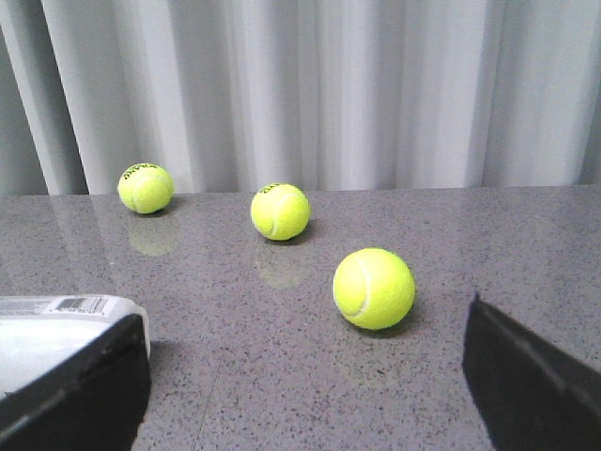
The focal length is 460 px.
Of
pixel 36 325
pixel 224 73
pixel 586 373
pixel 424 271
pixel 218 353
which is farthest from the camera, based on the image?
pixel 224 73

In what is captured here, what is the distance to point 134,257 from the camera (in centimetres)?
52.6

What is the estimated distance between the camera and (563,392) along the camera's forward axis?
75 mm

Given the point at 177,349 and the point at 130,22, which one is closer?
the point at 177,349

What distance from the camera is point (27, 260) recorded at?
532mm

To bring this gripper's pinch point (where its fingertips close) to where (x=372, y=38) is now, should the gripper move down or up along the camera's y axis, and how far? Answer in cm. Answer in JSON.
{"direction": "up", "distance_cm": 25.9}

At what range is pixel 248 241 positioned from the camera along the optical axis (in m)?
0.554

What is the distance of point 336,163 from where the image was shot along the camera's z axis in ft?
2.278

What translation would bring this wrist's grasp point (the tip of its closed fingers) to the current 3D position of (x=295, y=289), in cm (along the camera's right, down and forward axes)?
(-0.5, 4.2, 33.7)

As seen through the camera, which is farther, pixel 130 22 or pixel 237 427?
pixel 130 22

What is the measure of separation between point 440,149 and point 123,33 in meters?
0.470

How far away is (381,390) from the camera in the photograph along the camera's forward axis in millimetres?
333

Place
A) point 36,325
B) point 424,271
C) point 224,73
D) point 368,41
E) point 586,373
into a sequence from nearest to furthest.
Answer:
point 586,373 → point 36,325 → point 424,271 → point 368,41 → point 224,73

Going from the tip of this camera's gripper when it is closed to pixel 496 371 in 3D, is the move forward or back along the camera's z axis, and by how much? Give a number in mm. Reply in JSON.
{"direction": "back", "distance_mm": 18}

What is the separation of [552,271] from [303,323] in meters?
0.261

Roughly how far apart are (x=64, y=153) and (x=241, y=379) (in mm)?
503

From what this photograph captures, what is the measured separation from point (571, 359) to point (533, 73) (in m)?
0.642

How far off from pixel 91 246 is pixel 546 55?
24.71 inches

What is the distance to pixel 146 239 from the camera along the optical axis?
57.0 centimetres

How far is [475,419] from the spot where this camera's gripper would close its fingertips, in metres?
0.244

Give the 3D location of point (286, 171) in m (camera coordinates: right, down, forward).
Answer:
(-0.016, -0.065, 0.695)

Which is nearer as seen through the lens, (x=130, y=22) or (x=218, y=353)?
(x=218, y=353)

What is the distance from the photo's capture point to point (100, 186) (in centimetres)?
69.9

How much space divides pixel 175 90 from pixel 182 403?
430 millimetres

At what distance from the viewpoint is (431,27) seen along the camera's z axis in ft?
1.995

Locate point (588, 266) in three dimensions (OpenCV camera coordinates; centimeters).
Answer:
(29.5, 5.3, 47.4)

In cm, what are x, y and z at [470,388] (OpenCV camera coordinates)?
(4.2, 4.2, 11.2)
